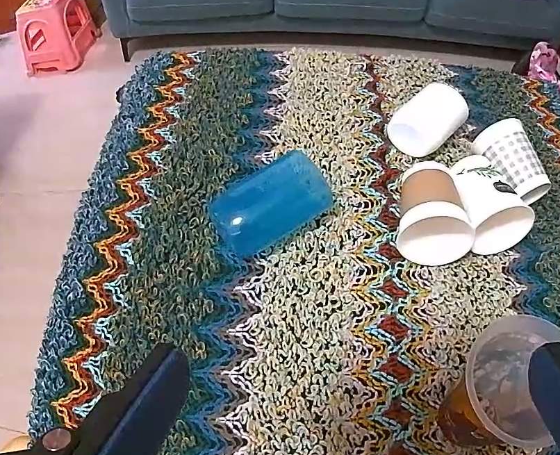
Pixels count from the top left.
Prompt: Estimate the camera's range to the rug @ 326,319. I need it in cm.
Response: About 35.9 cm

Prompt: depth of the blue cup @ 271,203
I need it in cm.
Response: About 36.9 cm

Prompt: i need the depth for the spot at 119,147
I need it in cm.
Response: About 48.3 cm

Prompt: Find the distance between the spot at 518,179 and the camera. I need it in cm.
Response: About 39.1 cm

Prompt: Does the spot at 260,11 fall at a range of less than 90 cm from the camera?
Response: No

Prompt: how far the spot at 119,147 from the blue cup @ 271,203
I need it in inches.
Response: About 9.1 in

